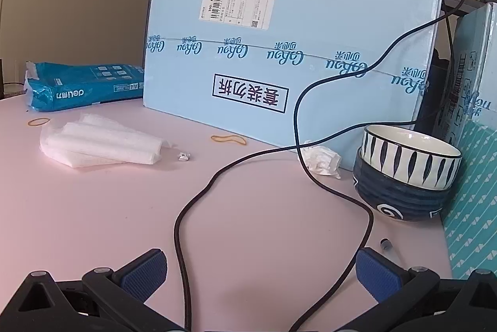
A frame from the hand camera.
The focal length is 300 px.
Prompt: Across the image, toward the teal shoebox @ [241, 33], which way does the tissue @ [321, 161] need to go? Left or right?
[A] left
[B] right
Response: [A] left

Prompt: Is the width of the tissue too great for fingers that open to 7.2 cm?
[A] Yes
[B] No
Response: [B] No

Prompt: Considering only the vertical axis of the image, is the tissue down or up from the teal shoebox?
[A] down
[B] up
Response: [A] down

